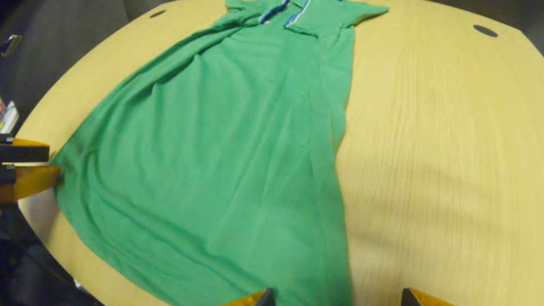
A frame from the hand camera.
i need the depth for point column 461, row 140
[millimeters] approximately 177mm
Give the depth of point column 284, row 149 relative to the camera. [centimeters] approximately 19.7cm
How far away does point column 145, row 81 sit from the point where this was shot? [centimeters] approximately 29.4cm
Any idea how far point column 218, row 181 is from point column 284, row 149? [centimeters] approximately 5.7cm
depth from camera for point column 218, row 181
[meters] approximately 0.191m
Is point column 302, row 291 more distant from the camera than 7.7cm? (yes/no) yes
